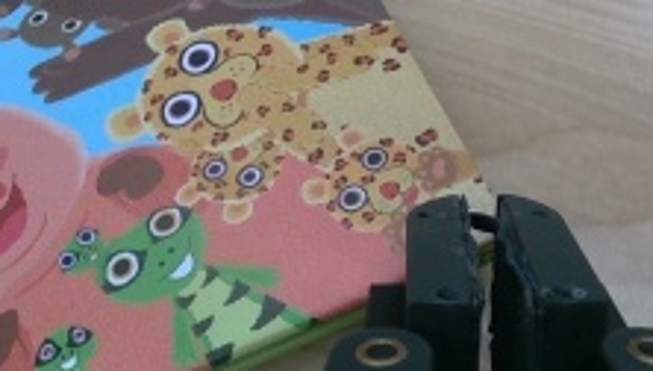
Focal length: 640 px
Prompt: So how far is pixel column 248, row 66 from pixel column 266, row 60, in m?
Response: 0.004

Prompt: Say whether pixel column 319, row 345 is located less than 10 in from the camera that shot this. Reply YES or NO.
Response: YES

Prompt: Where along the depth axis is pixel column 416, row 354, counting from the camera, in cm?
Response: 6.5

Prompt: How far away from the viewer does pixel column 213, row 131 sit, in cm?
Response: 12.2

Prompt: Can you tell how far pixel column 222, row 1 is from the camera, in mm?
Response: 148

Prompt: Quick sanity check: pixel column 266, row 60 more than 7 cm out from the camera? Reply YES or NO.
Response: YES

